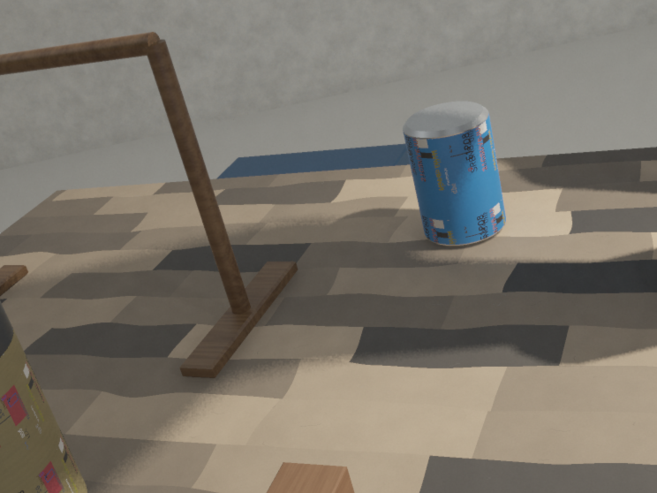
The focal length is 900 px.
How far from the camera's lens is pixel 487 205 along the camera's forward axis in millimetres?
766

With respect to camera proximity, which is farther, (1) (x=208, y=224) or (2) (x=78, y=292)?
(2) (x=78, y=292)

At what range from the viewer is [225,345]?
27.88 inches

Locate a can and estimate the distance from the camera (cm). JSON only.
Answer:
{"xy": [455, 173], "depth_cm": 74.7}

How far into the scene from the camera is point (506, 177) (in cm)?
88.9

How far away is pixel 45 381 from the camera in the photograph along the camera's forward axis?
74.9 cm

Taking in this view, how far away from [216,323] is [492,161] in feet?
0.881

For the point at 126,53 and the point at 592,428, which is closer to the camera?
the point at 592,428

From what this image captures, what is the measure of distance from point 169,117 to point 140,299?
23.0 cm

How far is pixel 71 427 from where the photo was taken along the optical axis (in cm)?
67.9

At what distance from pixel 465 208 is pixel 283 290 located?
174 mm

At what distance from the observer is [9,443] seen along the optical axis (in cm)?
47.5

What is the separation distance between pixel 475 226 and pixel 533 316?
129 millimetres

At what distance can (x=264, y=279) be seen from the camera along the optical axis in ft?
2.594

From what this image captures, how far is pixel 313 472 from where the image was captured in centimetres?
47.9

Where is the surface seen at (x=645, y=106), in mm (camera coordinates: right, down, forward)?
(924, -409, 2614)

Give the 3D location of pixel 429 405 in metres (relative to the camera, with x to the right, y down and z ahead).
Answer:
(0.068, 0.106, 0.601)

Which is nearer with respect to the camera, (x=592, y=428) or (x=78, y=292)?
(x=592, y=428)
